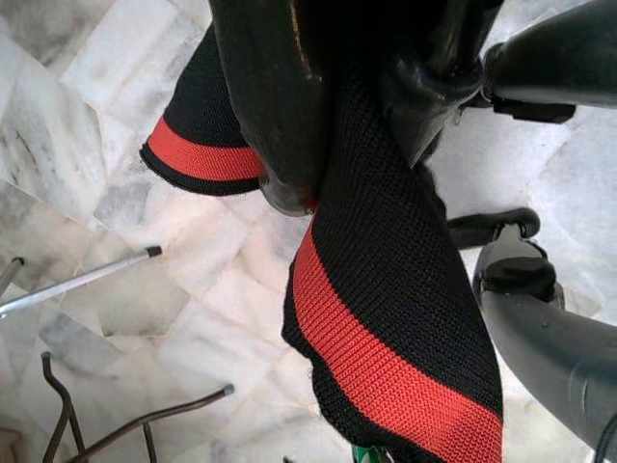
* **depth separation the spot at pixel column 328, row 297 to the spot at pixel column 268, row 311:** 35.0 inches
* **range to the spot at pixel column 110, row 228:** 38.3 inches
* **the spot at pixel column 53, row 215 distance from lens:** 39.4 inches
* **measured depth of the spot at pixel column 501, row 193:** 29.7 inches
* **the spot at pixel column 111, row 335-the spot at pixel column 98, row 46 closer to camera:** The spot at pixel column 98, row 46
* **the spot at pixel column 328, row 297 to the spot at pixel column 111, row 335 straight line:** 46.7 inches
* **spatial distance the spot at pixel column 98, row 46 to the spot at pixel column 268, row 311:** 28.4 inches
